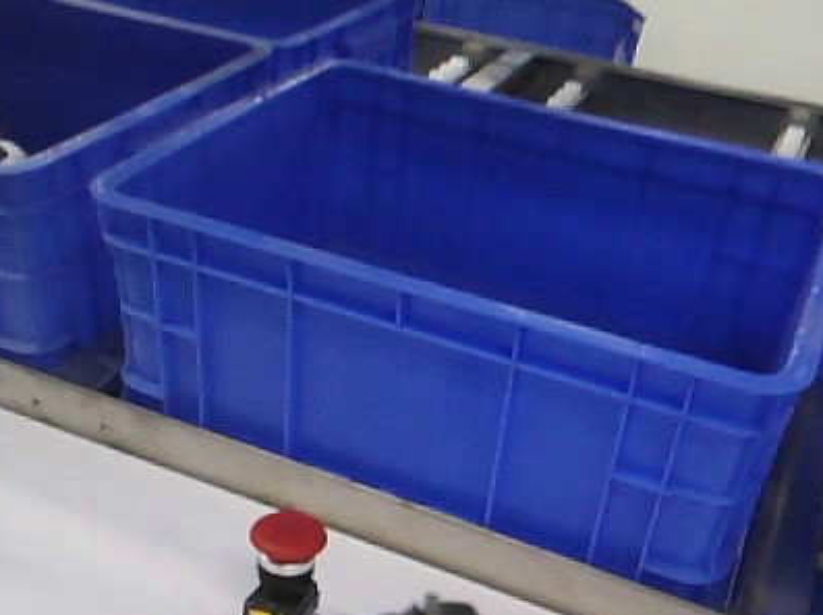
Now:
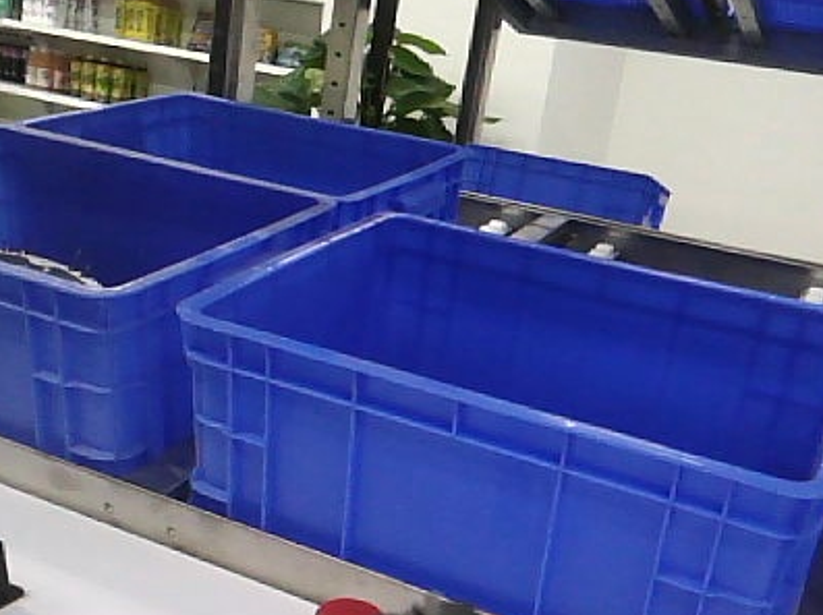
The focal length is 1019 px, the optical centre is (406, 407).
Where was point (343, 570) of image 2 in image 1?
[288, 469]
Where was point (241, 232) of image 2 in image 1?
[166, 88]
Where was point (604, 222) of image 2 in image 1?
[572, 58]
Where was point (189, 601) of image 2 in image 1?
[126, 504]
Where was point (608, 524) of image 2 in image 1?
[563, 422]
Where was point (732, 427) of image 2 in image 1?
[700, 296]
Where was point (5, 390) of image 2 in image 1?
out of view
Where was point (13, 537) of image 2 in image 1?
out of view
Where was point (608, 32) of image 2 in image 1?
out of view
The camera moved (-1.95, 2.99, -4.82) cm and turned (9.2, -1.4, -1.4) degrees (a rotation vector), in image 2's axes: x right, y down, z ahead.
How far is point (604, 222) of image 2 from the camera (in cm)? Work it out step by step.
Same point in image 1: (572, 58)
Lens distortion: small
Without the rotation = (572, 58) rotated by (-9.2, 1.4, 1.4) degrees = (597, 236)
Shift in y = 236 - 222 = 14 px
Pixels from centre = 236 - 407 = -171 px
Depth = (focal length · move down - pixels from centre · move ahead) / shift = (1019 · 2.99 - (-171) · (-4.82)) / 14 = (3046.81 - 824.22) / 14 = 2222.59 / 14 = 158.8 cm
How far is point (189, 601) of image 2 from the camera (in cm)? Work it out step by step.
Same point in image 1: (126, 504)
Lens distortion: small
Without the rotation = (126, 504) rotated by (-9.2, 1.4, 1.4) degrees = (141, 665)
Shift in y = 665 - 601 = 64 px
Pixels from centre = 665 - 407 = 258 px
Depth = (focal length · move down - pixels from centre · move ahead) / shift = (1019 · 2.99 - 258 · (-4.82)) / 64 = (3046.81 - (-1243.56)) / 64 = 4290.37 / 64 = 67.0 cm
